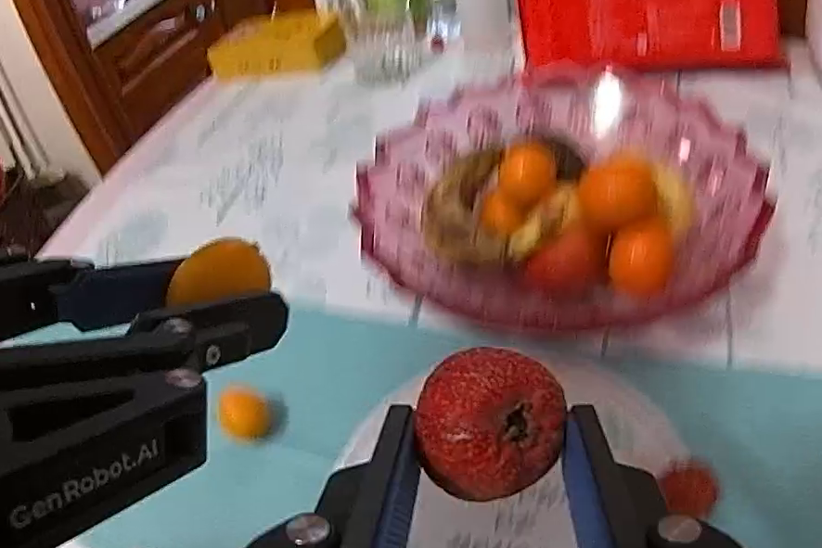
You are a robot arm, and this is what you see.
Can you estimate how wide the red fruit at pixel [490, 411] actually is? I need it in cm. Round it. I'd say 3 cm.
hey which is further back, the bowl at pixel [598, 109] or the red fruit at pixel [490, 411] the bowl
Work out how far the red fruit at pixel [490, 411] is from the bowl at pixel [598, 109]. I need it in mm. I'd say 386 mm.
